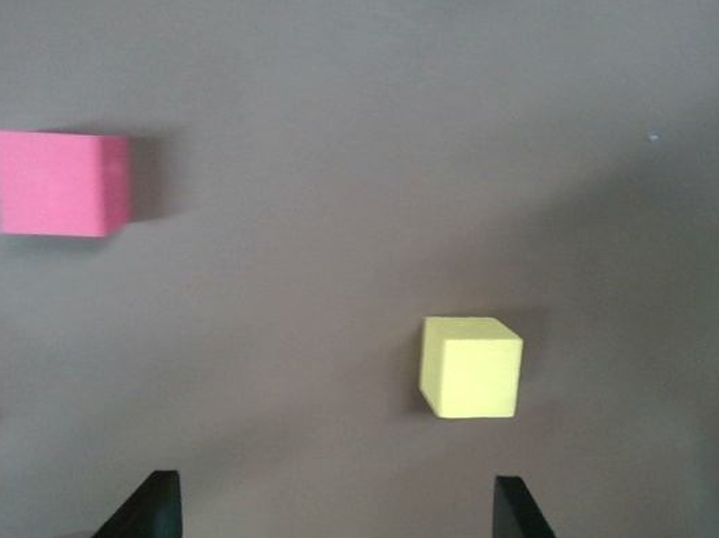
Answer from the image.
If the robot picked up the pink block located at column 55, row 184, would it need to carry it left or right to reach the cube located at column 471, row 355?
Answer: right
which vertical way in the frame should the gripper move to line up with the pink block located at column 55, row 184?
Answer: up
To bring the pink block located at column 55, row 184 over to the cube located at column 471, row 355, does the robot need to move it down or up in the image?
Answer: down
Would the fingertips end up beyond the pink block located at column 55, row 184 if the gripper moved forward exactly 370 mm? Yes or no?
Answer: Yes.
